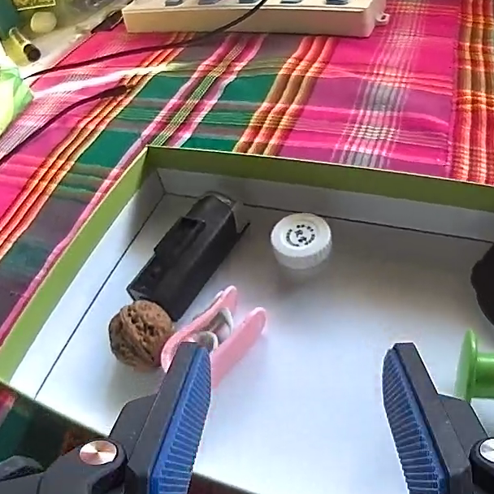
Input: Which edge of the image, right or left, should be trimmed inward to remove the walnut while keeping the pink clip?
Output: left
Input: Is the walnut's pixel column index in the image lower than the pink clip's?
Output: yes
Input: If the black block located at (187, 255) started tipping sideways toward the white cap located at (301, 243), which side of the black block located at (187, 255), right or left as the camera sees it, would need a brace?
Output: right
